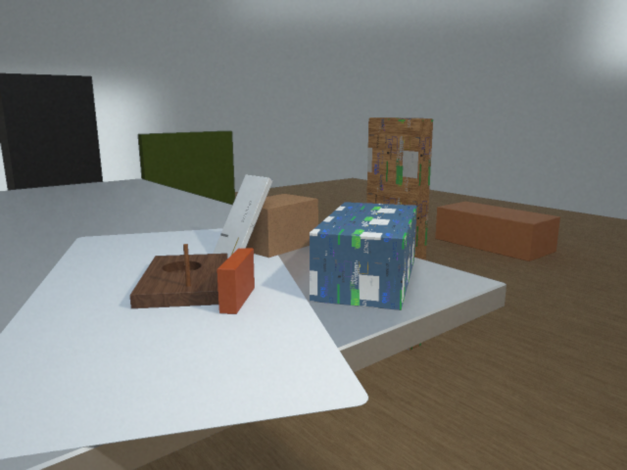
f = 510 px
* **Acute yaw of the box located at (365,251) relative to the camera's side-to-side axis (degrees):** 75
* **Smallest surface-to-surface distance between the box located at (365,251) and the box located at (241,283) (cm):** 6.5
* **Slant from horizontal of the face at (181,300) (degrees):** 90
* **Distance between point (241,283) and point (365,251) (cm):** 12.6
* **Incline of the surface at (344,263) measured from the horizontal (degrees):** 90
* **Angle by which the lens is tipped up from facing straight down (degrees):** 76
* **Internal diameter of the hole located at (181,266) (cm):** 4.4
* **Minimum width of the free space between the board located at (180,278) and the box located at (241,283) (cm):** 0.5
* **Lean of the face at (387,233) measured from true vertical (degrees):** 88
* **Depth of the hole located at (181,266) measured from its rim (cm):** 1.1
